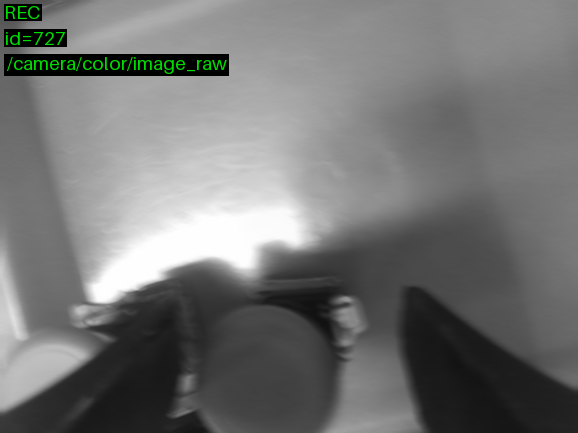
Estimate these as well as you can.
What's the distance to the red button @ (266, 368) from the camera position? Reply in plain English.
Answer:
About 112 millimetres.
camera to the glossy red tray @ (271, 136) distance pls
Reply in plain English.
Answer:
That's 189 millimetres.
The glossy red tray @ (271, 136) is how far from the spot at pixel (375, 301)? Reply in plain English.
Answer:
~81 millimetres
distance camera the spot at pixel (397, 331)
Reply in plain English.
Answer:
Maybe 184 millimetres.
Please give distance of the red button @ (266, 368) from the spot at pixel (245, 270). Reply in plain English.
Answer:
Around 81 millimetres, point to point.
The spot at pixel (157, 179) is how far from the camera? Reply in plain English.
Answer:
194 millimetres.
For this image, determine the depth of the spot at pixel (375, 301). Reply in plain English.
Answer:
Roughly 185 millimetres from the viewpoint.
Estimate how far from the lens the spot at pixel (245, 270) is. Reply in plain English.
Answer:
It's roughly 190 millimetres from the lens.
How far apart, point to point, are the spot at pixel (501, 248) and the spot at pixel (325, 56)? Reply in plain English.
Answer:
About 106 millimetres, straight-line.
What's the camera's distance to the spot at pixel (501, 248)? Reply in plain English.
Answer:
Roughly 179 millimetres from the viewpoint.
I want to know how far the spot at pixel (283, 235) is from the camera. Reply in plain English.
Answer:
It's 188 millimetres away.
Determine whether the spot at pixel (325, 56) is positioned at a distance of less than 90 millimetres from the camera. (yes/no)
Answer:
No
